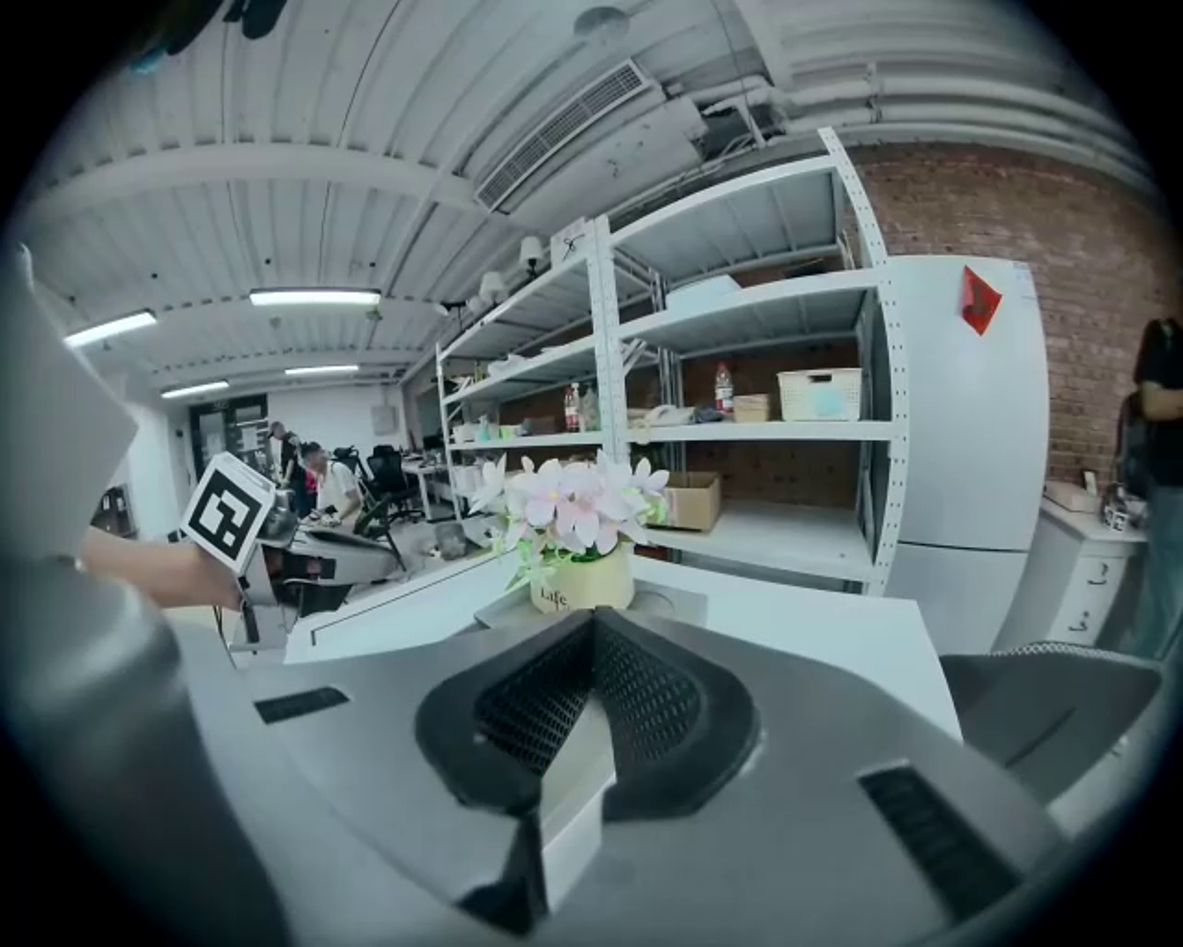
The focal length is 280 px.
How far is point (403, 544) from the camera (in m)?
2.655
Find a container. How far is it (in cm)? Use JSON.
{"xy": [827, 393], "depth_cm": 64.2}
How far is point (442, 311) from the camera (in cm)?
210.0
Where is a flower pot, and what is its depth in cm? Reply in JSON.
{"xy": [573, 587], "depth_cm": 28.2}
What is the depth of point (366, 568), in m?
0.210
